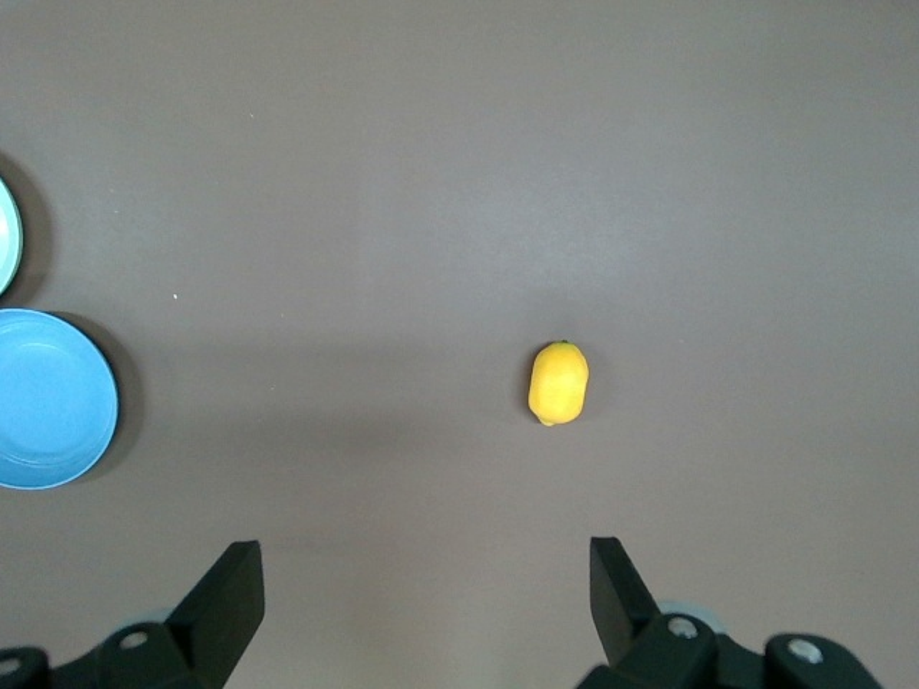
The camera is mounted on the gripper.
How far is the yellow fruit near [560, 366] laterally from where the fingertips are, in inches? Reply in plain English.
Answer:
Laterally, the yellow fruit near [560, 366] lies away from the gripper tips by 4.5 inches to the right.
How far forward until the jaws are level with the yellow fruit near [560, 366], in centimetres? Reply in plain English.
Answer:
The approach-axis offset between the TCP and the yellow fruit near [560, 366] is 40.4 centimetres.
